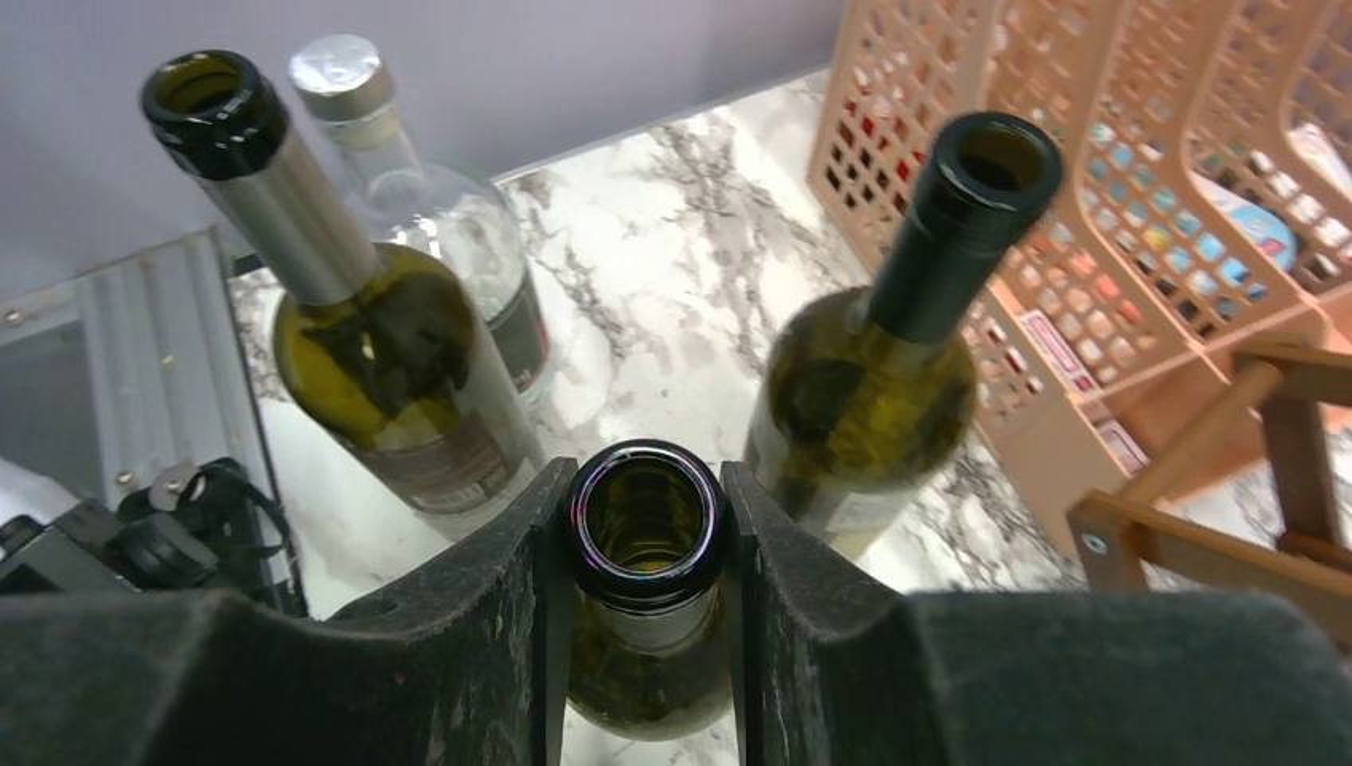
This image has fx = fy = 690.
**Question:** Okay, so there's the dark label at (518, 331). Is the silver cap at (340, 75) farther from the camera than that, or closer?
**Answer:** Closer.

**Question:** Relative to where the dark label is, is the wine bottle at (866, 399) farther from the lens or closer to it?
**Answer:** Closer.

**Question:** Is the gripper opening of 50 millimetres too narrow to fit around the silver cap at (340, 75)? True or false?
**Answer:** False.

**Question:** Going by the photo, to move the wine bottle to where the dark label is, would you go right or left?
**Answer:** Left.

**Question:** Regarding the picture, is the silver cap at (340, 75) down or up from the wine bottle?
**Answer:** Up.

